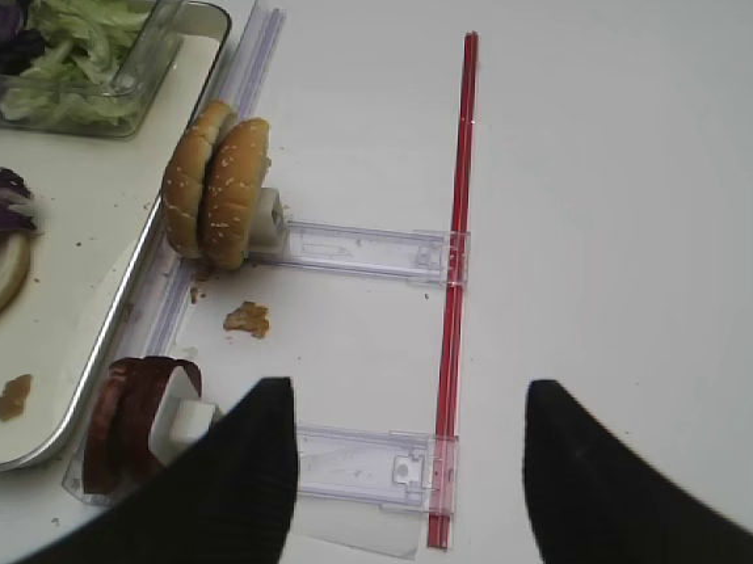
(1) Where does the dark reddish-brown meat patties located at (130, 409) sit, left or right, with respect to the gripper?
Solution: I'd say left.
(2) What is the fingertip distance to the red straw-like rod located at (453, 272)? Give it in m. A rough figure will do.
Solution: Distance is 0.27 meters.
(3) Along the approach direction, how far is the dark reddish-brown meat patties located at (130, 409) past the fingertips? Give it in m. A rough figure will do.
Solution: 0.13 meters ahead.
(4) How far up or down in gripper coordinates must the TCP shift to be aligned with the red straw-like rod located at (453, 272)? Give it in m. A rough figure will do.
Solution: The gripper should go 0.09 meters down.
